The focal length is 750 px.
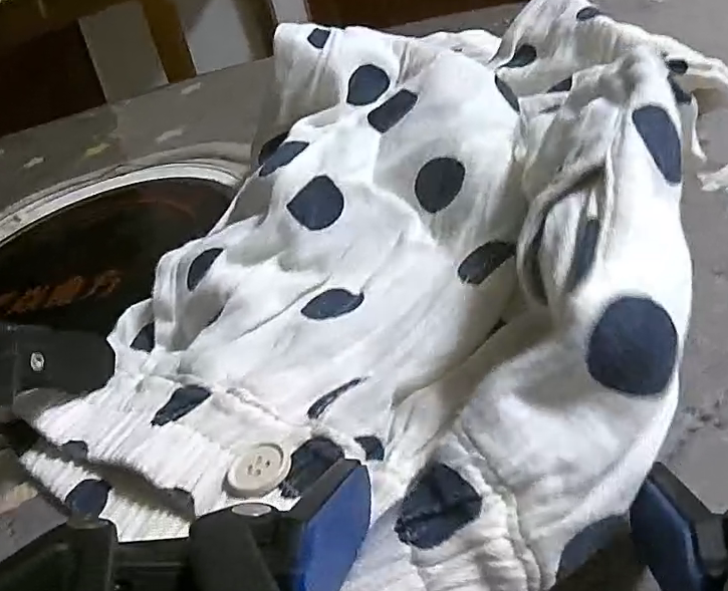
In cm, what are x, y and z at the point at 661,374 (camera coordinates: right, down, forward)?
(5.2, 1.4, 12.3)

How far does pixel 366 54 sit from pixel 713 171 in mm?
156

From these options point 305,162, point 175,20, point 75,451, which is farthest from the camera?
point 175,20

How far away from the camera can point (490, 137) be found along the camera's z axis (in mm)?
256

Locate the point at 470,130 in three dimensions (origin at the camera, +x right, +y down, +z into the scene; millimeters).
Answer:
(37, -59, 260)

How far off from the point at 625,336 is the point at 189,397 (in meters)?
0.144

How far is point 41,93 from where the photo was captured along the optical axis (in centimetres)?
250.5

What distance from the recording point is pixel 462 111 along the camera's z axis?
0.876 ft

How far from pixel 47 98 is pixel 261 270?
8.627ft

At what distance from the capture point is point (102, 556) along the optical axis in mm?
84

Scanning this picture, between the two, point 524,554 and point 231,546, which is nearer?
point 231,546

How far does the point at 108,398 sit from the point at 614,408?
170 mm

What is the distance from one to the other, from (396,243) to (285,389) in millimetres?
66

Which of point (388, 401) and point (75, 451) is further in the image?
point (75, 451)

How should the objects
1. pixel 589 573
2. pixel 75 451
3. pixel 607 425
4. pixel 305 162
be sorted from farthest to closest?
pixel 305 162
pixel 75 451
pixel 589 573
pixel 607 425

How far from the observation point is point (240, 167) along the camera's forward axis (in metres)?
0.427

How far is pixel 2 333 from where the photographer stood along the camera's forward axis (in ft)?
0.590

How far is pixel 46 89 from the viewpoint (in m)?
2.495

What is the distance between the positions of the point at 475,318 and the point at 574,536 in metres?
0.084

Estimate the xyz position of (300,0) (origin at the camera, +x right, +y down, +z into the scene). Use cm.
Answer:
(-22.4, -91.8, 220.6)

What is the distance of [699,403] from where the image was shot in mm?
180

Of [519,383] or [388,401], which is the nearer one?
[519,383]

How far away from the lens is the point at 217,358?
233 mm
